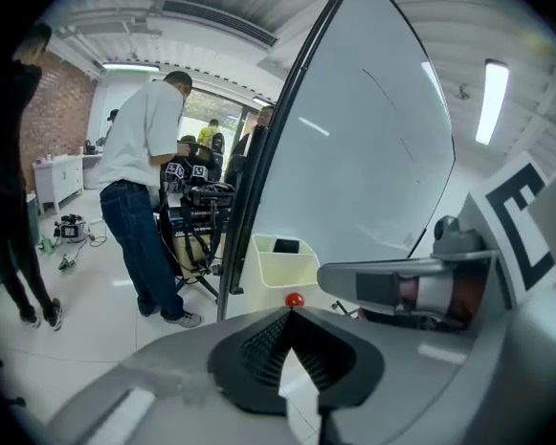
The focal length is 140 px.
[request] the depth at the box at column 285, row 273?
Options: 27.1cm | 16.8cm | 70.5cm | 43.7cm
[reply] 27.1cm
[request] What distance separates the box at column 285, row 273 from point column 305, row 135?
Options: 14.3cm | 25.4cm
[reply] 25.4cm
[request] depth check: point column 177, row 249 vs point column 317, row 218, which is farther
Options: point column 177, row 249 | point column 317, row 218
[reply] point column 177, row 249
[request] Point column 193, row 225 is how far from the camera?
Options: 72.2cm | 155.3cm | 334.0cm | 33.5cm
[reply] 72.2cm
[request] What's the depth to point column 305, row 135?
Options: 22.4cm | 37.6cm
[reply] 22.4cm
[request] Out of point column 256, row 144 and point column 244, row 233, which one is the farther away?
Options: point column 244, row 233 | point column 256, row 144
[reply] point column 244, row 233
